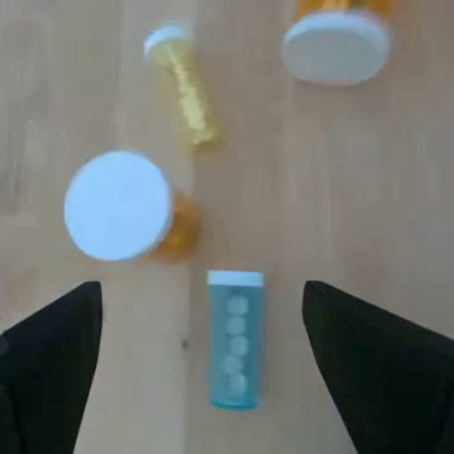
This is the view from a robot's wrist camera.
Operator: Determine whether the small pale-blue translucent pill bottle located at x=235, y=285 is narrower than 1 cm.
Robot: No.
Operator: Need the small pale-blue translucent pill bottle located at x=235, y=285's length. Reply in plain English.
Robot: 6.2 cm or so.
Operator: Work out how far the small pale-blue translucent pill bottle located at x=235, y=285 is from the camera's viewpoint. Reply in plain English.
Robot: The depth is 18.1 cm.
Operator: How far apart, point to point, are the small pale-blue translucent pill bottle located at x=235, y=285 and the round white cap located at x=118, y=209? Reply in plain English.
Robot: It's about 6.3 cm.
